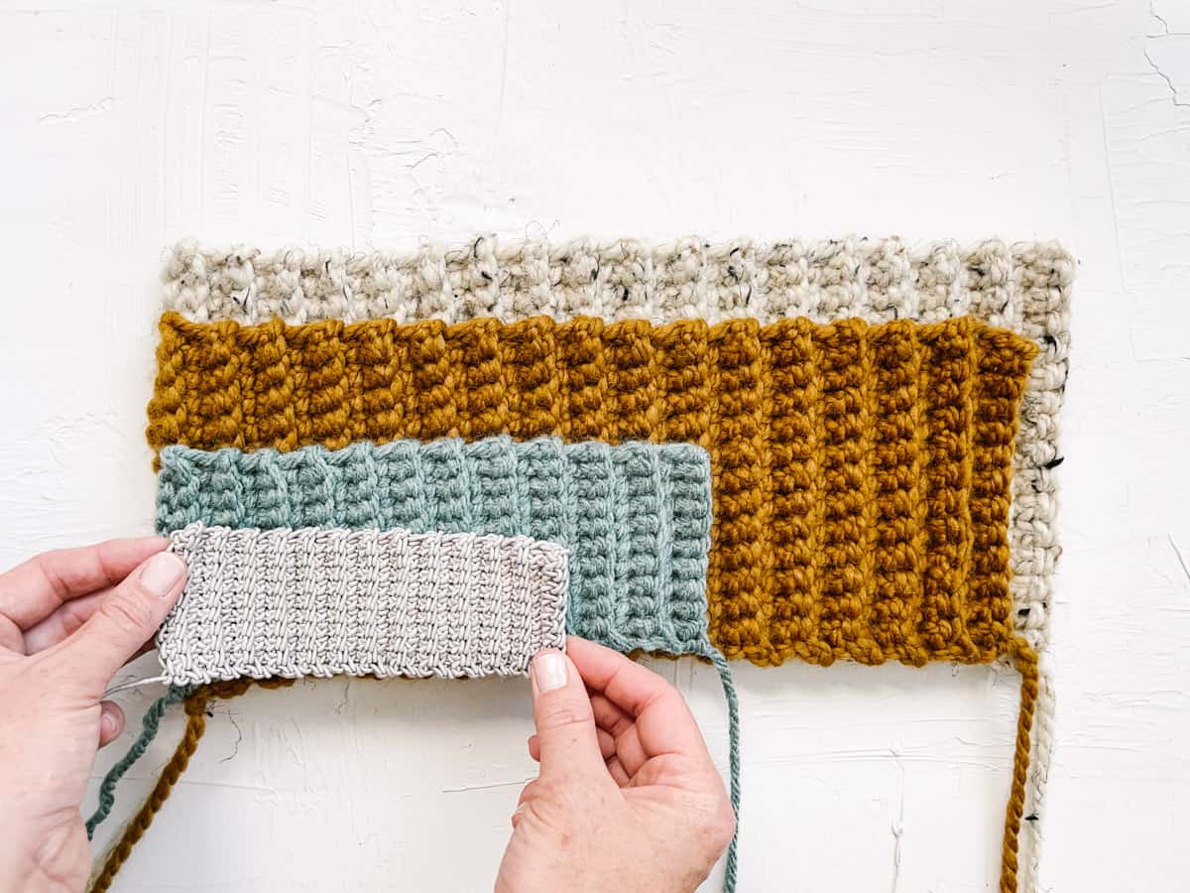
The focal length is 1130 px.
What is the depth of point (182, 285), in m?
0.40
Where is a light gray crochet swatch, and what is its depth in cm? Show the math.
Location: (361, 602)
Opposite edges: (175, 606), (564, 599)
Size in pixels = sqrt((564 - 175)**2 + (606 - 599)**2) = 389 px
True size ~ 12.9 cm
Distance from the camera = focal length * true size / size in pixels = 1130 * 12.9 / 389 = 37.5 cm
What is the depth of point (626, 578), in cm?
38.5
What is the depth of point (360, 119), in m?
0.41
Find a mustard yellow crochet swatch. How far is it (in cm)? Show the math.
Location: (767, 409)
Opposite edges: (166, 337), (1005, 510)
Size in pixels = sqrt((1005 - 166)**2 + (510 - 337)**2) = 857 px
True size ~ 29.7 cm
Distance from the camera = focal length * true size / size in pixels = 1130 * 29.7 / 857 = 39.2 cm
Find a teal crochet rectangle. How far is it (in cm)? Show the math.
Location: (495, 494)
Opposite edges: (162, 460), (704, 547)
Size in pixels = sqrt((704 - 162)**2 + (547 - 460)**2) = 549 px
True size ~ 18.7 cm
Distance from the camera = focal length * true size / size in pixels = 1130 * 18.7 / 549 = 38.5 cm
